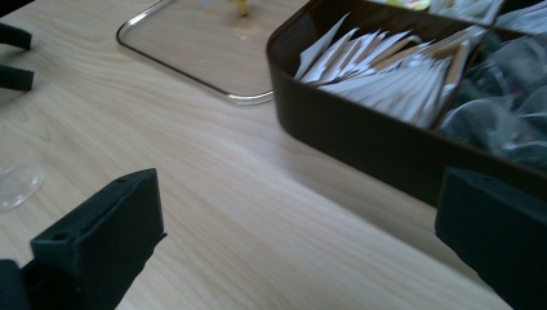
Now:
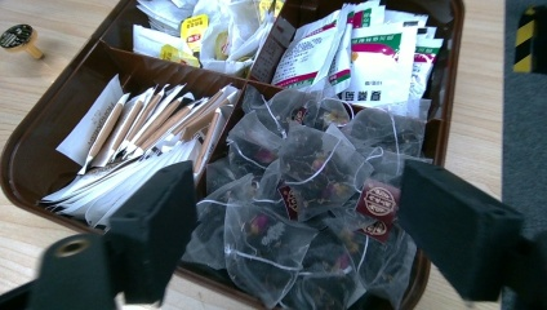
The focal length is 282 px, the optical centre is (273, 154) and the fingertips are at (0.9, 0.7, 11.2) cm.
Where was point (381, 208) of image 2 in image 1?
out of view
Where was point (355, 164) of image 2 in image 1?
out of view
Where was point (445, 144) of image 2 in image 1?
out of view
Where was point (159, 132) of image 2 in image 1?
[390, 60]
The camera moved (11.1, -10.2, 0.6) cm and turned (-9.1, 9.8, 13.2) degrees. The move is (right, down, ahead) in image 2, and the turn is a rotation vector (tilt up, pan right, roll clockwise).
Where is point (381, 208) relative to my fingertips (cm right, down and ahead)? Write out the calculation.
Same point in image 1: out of view, so can't triangulate
Estimated depth ≈ 14.6 cm
Right of the camera = (x − centre x) × depth ÷ focal length = (381 − 273) × 14.6 ÷ 282 = 5.6 cm
Down from the camera = (y − centre y) × depth ÷ focal length = (208 − 154) × 14.6 ÷ 282 = 2.8 cm
From the fingertips = (right, down, depth) − fingertips = (5.6, 2.8, 14.6) − (0.9, 0.7, 11.2) = (4.7, 2.1, 3.4) cm
Between the fingers? no
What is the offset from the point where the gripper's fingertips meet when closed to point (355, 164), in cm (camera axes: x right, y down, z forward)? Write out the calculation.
Same point in image 1: out of view, so can't triangulate
Estimated depth ≈ 15.6 cm
Right of the camera = (x − centre x) × depth ÷ focal length = (355 − 273) × 15.6 ÷ 282 = 4.5 cm
Down from the camera = (y − centre y) × depth ÷ focal length = (164 − 154) × 15.6 ÷ 282 = 0.6 cm
From the fingertips = (right, down, depth) − fingertips = (4.5, 0.6, 15.6) − (0.9, 0.7, 11.2) = (3.6, -0.1, 4.4) cm
Between the fingers? no
